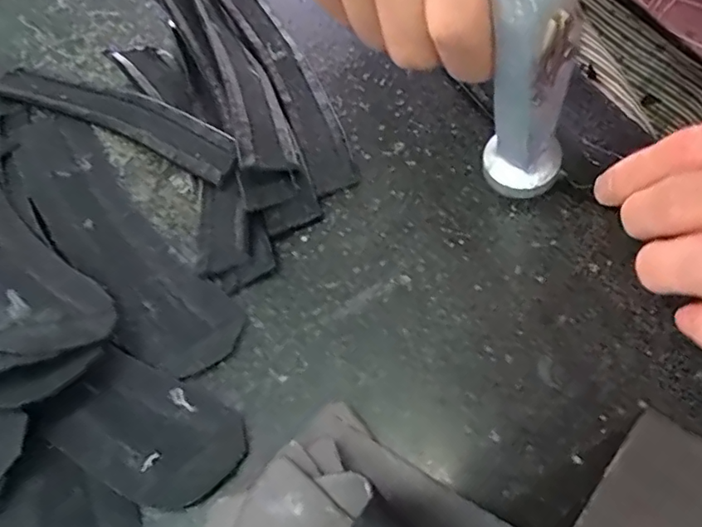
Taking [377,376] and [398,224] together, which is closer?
[377,376]

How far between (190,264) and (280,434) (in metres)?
0.08

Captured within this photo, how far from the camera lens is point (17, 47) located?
34.2cm

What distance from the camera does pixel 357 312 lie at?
8.16 inches

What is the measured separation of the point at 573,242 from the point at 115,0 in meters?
0.30

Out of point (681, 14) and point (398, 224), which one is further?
point (681, 14)

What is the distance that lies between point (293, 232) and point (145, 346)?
6.7 cm

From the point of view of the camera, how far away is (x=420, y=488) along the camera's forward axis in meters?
0.16

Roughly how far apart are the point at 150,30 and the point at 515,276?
0.810 feet

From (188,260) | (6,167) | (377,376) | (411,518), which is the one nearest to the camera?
(411,518)

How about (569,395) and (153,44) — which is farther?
(153,44)

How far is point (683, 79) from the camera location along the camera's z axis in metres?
0.28

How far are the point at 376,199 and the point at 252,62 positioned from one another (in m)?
0.10

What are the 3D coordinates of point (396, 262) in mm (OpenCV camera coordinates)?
(18, 0, 215)

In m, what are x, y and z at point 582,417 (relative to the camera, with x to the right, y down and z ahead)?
(0.073, 0.049, 0.168)

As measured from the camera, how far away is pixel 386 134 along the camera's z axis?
252 millimetres

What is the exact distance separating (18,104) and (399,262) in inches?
8.51

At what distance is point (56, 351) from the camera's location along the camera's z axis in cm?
19.8

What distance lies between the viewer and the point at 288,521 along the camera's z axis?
6.16 inches

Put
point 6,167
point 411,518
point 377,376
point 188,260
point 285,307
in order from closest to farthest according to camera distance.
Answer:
point 411,518
point 377,376
point 285,307
point 188,260
point 6,167

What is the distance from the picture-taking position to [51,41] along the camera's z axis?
33.9cm

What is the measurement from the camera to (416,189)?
232 millimetres

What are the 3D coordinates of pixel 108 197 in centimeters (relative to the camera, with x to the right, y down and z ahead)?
(-10.2, -2.8, 26.3)
